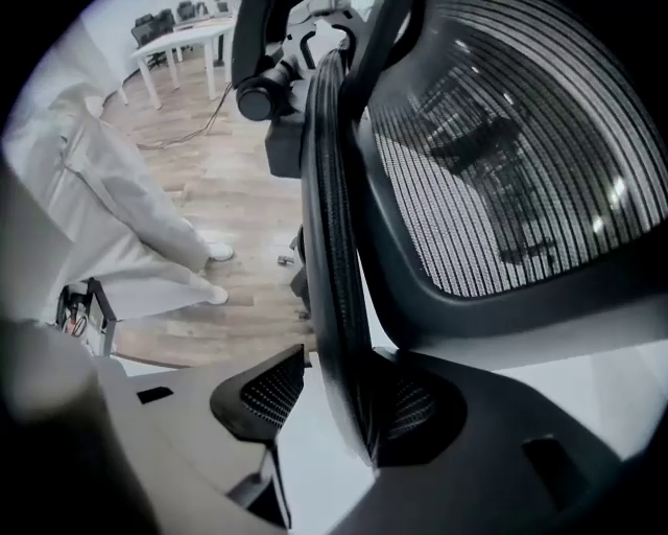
1. The surface at column 262, row 138 — depth? Round it. Reply in plain English.
I'd estimate 102 centimeters.
2. How far into the scene is the surface at column 245, row 229, counting from the camera? Round it. Reply in plain English.
Its depth is about 90 centimeters.
3. Need depth of the surface at column 319, row 403 from the camera. Round it. Reply in plain English.
Maybe 57 centimeters.
